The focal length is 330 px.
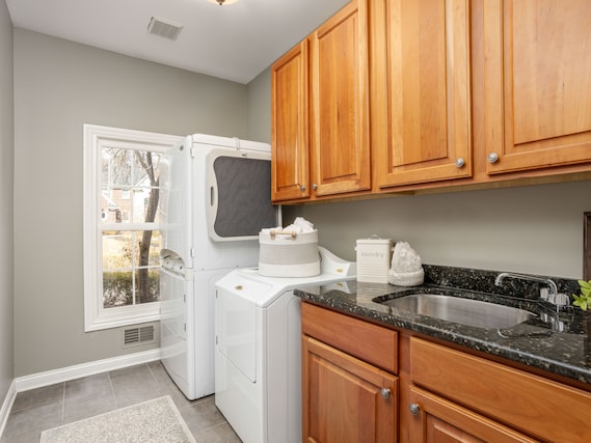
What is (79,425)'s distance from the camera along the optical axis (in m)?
2.00

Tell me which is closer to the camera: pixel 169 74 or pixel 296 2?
pixel 296 2

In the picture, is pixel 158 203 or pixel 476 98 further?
pixel 158 203

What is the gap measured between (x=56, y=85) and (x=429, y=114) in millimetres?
2793

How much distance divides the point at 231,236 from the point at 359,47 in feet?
4.72

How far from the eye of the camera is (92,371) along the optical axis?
267 centimetres

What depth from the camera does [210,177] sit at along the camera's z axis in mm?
2275

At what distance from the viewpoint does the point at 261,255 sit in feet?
6.79

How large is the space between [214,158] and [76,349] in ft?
6.41

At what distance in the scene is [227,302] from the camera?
199 centimetres

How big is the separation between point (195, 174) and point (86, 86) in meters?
1.38

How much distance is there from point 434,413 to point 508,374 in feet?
0.96

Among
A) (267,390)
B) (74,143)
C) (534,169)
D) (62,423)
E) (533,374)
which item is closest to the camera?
(533,374)

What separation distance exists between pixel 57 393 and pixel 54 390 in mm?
73

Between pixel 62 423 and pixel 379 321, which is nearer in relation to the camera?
pixel 379 321

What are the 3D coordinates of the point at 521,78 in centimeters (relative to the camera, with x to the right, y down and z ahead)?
(75, -47, 112)

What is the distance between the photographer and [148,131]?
9.65 ft

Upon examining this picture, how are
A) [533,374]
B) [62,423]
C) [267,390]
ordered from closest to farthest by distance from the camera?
[533,374], [267,390], [62,423]

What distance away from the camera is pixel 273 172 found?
7.86 feet

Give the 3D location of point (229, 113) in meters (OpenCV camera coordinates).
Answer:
(-0.70, -1.13, 3.42)

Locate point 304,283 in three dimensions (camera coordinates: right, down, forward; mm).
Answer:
(48, 338, 1794)

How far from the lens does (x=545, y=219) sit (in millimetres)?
1425

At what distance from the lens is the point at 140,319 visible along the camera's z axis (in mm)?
2912
